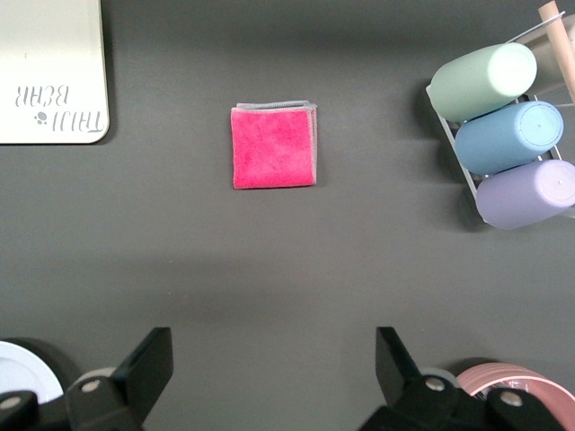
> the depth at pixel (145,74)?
511 millimeters
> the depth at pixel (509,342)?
552 millimeters
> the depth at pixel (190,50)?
505 millimeters
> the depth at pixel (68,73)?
512 millimeters
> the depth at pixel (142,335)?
569 millimeters
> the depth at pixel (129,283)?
557 millimeters
